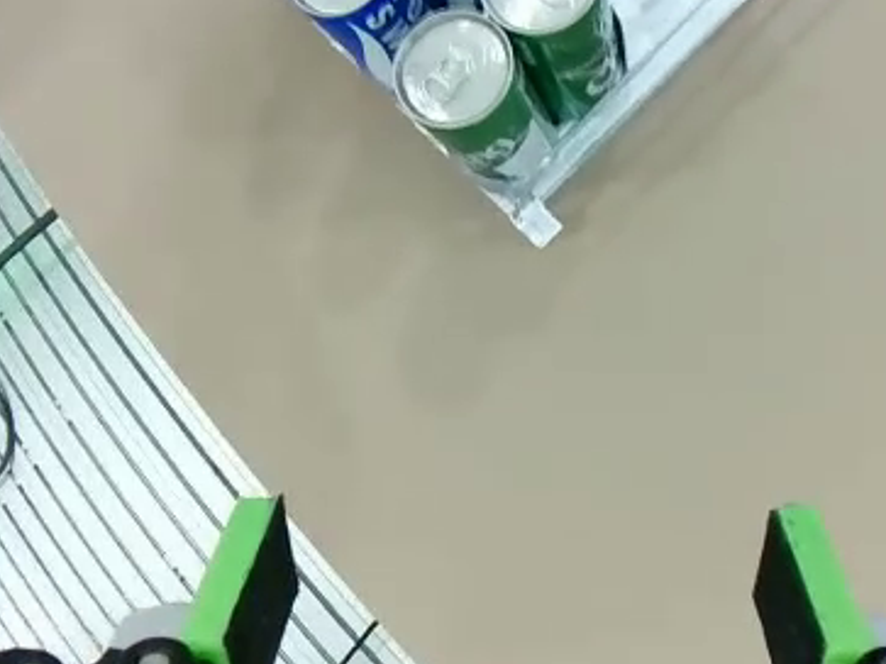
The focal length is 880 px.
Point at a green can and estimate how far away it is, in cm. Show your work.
Location: (460, 86)
Opposite edges: (439, 142), (513, 55)
Size in the image = sqrt((513 - 439)^2 + (142 - 55)^2) = 114 px
Real size ≈ 4.8 cm
Distance from the camera = focal length * real size / size in the image = 880 * 4.8 / 114 = 37.1 cm
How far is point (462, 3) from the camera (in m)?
0.43
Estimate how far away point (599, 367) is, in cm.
47.3
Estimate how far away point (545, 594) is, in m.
0.47
